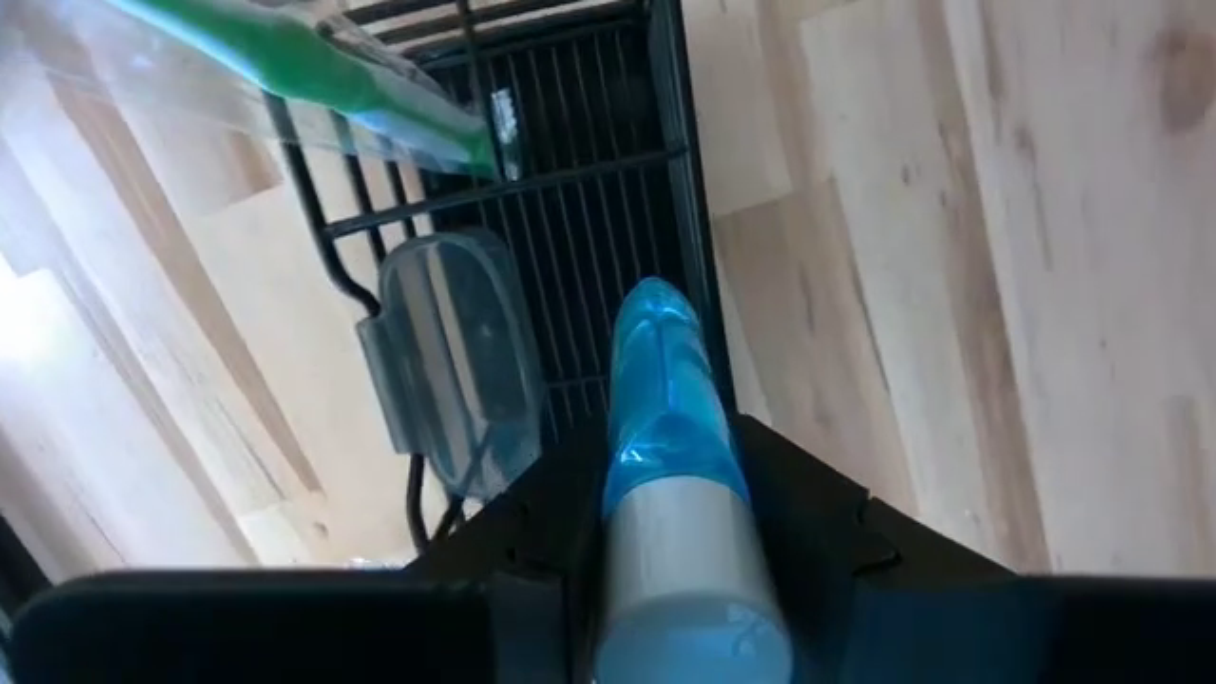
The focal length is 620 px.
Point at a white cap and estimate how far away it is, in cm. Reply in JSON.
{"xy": [694, 629], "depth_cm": 6.5}
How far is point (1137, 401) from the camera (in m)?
0.218
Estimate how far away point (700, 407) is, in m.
0.092
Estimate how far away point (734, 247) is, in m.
0.212
